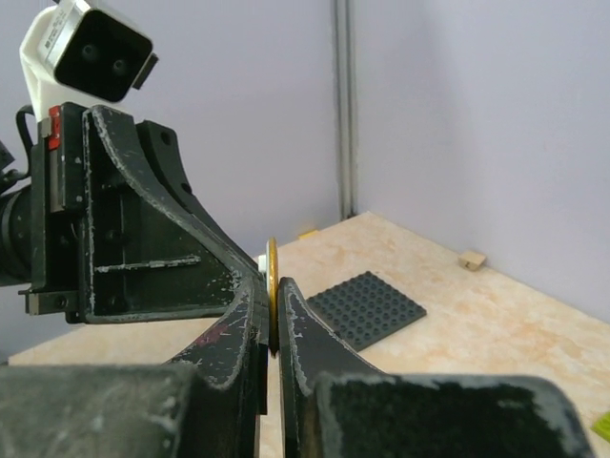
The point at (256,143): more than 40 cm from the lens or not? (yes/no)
Yes.
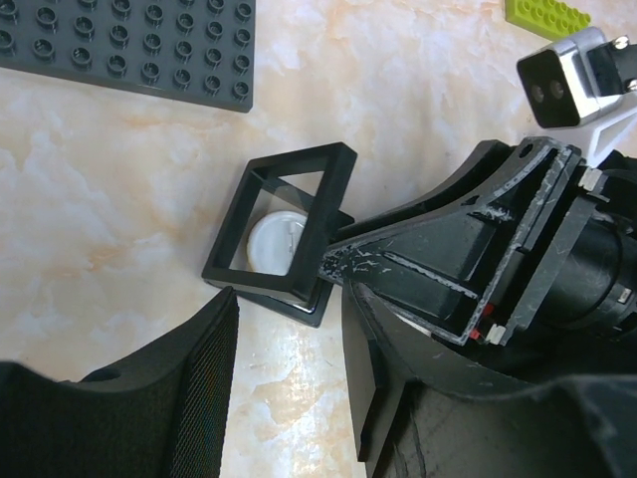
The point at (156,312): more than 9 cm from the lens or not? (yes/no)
Yes.
